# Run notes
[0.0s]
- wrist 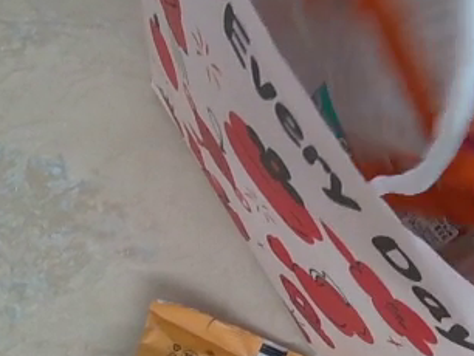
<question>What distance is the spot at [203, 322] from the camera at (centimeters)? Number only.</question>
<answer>36.6</answer>
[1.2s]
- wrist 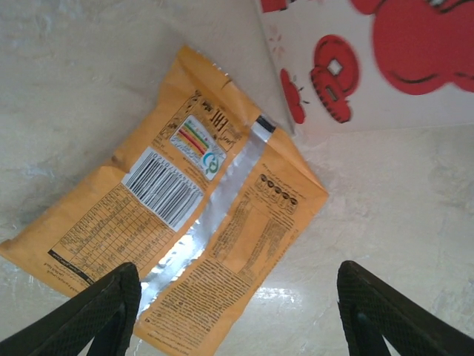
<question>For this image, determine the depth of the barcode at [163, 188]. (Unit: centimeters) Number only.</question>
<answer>16.9</answer>
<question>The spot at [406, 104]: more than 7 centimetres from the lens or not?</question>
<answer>yes</answer>
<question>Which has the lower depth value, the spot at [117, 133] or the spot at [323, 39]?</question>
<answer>spot at [323, 39]</answer>
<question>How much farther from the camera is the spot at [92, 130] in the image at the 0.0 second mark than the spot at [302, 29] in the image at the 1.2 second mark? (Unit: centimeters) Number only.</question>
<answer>24.3</answer>
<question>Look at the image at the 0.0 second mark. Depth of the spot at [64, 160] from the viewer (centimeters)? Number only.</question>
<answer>40.8</answer>
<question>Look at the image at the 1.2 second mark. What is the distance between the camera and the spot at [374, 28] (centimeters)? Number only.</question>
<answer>13.0</answer>
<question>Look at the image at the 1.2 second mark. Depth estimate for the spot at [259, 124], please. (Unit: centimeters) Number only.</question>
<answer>21.8</answer>
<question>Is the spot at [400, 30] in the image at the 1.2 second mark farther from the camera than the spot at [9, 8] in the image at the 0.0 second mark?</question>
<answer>no</answer>
